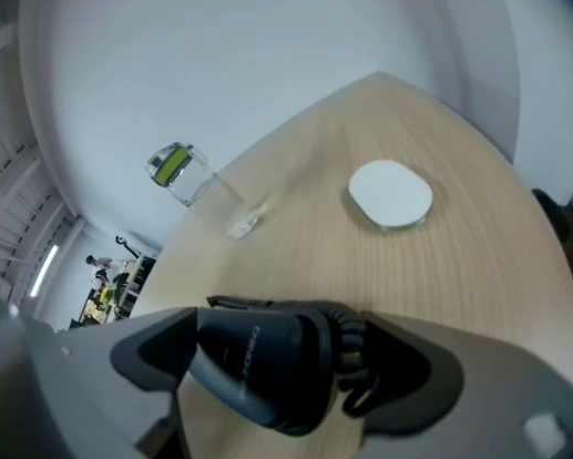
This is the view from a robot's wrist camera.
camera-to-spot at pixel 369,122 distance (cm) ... 22.3
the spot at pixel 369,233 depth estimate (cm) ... 12.7
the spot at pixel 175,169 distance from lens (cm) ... 16.8
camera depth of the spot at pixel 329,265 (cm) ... 13.3
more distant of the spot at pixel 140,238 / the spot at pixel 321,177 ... spot at pixel 140,238
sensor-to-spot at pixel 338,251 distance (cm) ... 13.6
